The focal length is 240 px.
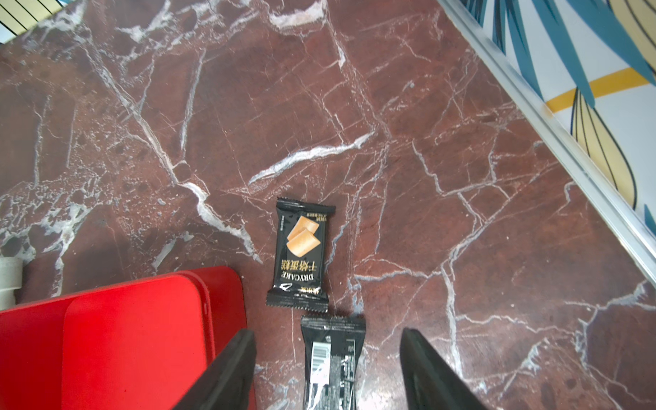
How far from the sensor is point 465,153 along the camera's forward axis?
22.3cm

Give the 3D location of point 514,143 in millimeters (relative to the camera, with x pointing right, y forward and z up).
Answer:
(169, 220, 52)

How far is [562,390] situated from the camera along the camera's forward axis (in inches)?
7.38

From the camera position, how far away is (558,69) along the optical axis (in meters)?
0.24

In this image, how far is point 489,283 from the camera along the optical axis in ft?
0.67

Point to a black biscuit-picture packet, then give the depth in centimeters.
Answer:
(300, 255), 21.1 centimeters

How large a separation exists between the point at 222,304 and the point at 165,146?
0.17 m

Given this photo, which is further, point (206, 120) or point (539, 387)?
point (206, 120)

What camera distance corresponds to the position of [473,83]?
9.15 inches

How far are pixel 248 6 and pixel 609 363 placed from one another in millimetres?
456

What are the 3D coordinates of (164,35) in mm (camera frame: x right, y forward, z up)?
(-193, 282, 187)

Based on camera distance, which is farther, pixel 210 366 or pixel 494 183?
pixel 494 183

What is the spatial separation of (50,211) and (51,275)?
6.5cm

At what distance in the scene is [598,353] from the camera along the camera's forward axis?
0.19 m

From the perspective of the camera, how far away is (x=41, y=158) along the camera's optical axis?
0.27 m

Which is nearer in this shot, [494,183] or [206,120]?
[494,183]

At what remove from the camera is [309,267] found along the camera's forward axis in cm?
20.8

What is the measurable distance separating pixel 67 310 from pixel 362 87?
0.36 m
